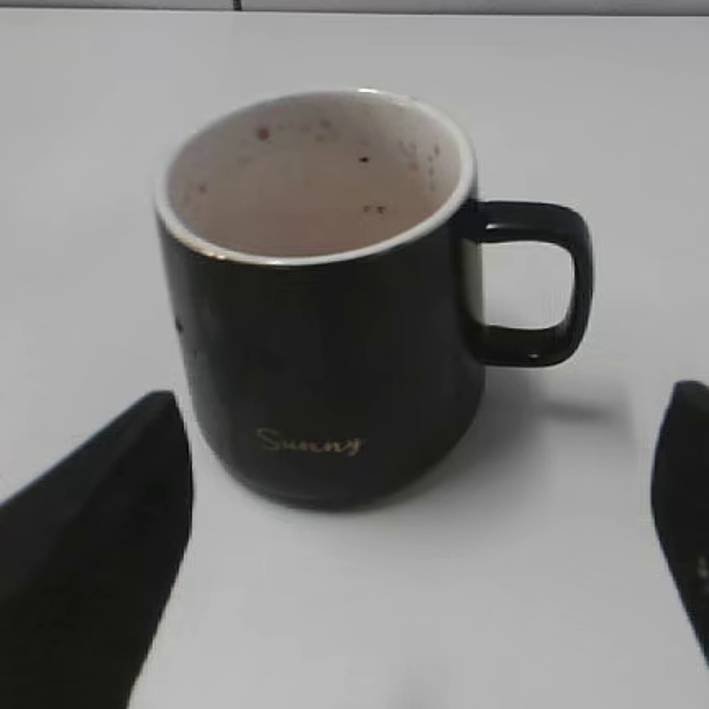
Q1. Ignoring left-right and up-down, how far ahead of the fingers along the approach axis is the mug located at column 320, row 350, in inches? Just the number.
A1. 2.5

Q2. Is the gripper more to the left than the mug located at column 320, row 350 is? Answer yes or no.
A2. no

